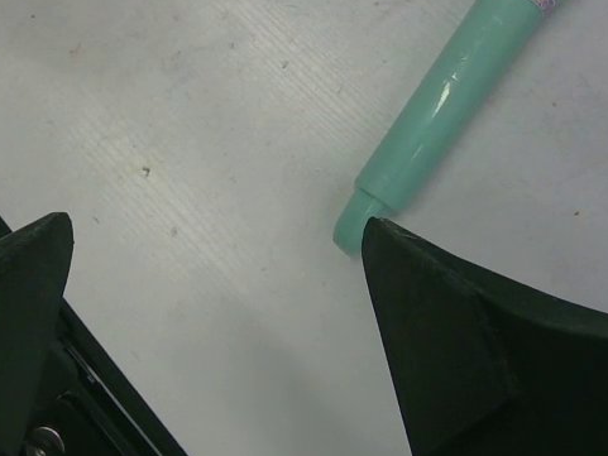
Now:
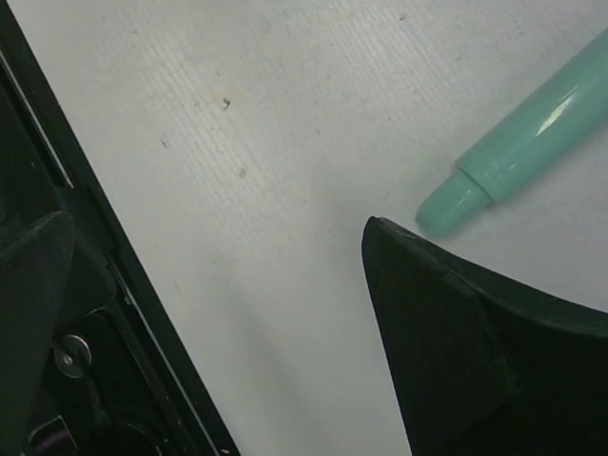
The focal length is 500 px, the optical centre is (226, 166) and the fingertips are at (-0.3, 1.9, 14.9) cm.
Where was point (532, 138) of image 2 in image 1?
[418, 137]
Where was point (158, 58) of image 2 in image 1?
[76, 142]
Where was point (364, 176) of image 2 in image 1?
[282, 211]
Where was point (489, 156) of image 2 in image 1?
[381, 170]
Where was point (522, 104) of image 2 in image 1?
[400, 115]
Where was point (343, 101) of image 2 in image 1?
[249, 148]
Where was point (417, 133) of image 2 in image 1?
[319, 163]
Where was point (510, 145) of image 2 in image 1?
[397, 154]
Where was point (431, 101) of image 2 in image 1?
[325, 133]
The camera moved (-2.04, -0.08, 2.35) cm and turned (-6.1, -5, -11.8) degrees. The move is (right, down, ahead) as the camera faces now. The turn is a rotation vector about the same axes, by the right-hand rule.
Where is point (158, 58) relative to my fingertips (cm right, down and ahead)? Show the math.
Match in image 1: (76, 142)
Lens distortion: small
Without the rotation = (76, 142) rotated by (6.1, 5, 11.8) degrees = (134, 64)
Disparity in x = 134 - 158 = -24 px
Pixels from centre = 134 - 226 = -92 px
Depth = (focal length * move right - pixels from centre * move ahead) / disparity = (500 * (-2.04) - (-92) * 2.35) / (-24) = (-1020 - (-216.2)) / (-24) = -803.8 / (-24) = 33.5 cm
Right of the camera = (x - centre x) * depth / focal length = (158 - 226) * 33.5 / 500 = -4.6 cm
Down from the camera = (y - centre y) * depth / focal length = (58 - 166) * 33.5 / 500 = -7.2 cm
From the fingertips = (right, down, depth) - fingertips = (-4.6, -7.2, 33.5) - (-0.3, 1.9, 14.9) = (-4.3, -9.1, 18.6) cm
If I closed now, would that point be between the fingertips? no
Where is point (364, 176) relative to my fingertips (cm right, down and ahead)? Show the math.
Match in image 1: (282, 211)
Lens distortion: small
Without the rotation = (282, 211) rotated by (6.1, 5, 11.8) degrees = (321, 173)
Disparity in x = 321 - 364 = -43 px
Pixels from centre = 321 - 226 = 95 px
Depth = (focal length * move right - pixels from centre * move ahead) / disparity = (500 * (-2.04) - 95 * 2.35) / (-43) = (-1020 - 223.25) / (-43) = -1243.25 / (-43) = 28.9 cm
Right of the camera = (x - centre x) * depth / focal length = (364 - 226) * 28.9 / 500 = 8.0 cm
Down from the camera = (y - centre y) * depth / focal length = (176 - 166) * 28.9 / 500 = 0.6 cm
From the fingertips = (right, down, depth) - fingertips = (8.0, 0.6, 28.9) - (-0.3, 1.9, 14.9) = (8.3, -1.3, 14.0) cm
If I closed now, would that point be between the fingertips? no
